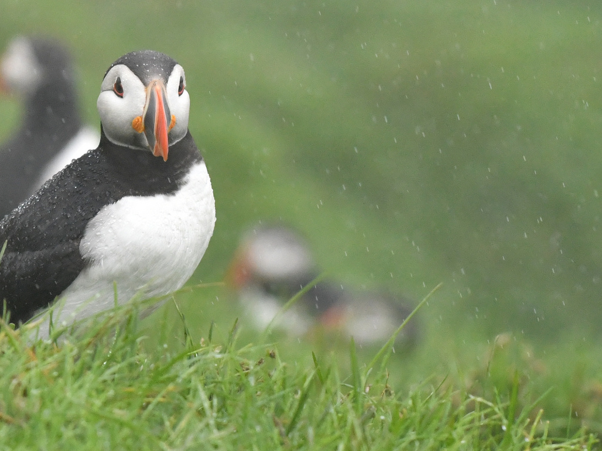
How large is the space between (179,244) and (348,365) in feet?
15.9

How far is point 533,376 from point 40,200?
8.79 feet

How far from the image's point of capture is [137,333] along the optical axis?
19.2 feet

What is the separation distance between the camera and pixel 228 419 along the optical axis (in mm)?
5501

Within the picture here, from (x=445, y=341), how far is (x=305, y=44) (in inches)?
569

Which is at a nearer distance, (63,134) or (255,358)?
(255,358)

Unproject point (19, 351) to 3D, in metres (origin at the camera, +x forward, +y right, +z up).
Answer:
(5.47, -0.70, -0.32)

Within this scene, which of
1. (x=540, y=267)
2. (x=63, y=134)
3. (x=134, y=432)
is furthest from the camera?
(x=540, y=267)

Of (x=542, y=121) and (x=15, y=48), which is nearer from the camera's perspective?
(x=15, y=48)

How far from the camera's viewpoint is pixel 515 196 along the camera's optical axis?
23.2 meters

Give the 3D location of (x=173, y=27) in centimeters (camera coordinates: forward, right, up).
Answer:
(2834, -164, 256)

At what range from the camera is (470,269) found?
74.4 feet

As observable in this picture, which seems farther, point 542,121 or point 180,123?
point 542,121

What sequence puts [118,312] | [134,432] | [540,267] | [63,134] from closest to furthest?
[134,432]
[118,312]
[63,134]
[540,267]

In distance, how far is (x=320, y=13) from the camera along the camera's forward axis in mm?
28896

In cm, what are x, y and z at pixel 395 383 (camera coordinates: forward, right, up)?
(891, 38, -64)

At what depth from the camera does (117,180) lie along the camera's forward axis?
22.7 feet

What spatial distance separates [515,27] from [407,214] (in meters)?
4.13

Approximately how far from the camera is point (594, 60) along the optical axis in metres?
25.7

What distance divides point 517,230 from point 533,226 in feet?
0.57

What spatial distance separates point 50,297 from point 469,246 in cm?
1626

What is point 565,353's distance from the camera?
39.8ft

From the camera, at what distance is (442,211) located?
77.6ft
